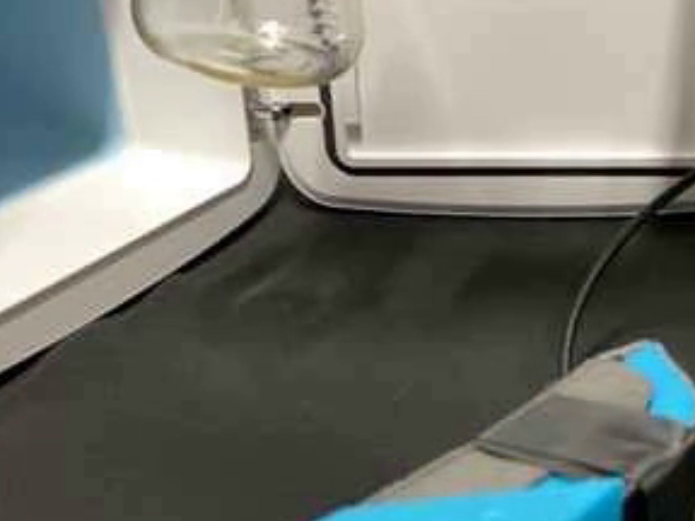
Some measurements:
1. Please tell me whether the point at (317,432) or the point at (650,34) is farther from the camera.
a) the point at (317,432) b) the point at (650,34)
b)
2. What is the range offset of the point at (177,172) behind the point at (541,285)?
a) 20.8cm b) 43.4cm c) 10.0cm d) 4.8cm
c)
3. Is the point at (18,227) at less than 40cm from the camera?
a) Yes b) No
b)
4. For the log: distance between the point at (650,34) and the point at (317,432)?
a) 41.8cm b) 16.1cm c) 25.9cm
c)
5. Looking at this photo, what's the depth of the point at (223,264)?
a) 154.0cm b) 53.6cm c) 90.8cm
b)
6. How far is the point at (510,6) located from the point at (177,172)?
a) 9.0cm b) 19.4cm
b)
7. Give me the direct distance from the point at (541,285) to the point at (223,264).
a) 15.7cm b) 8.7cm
a)
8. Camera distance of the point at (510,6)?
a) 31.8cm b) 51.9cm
b)
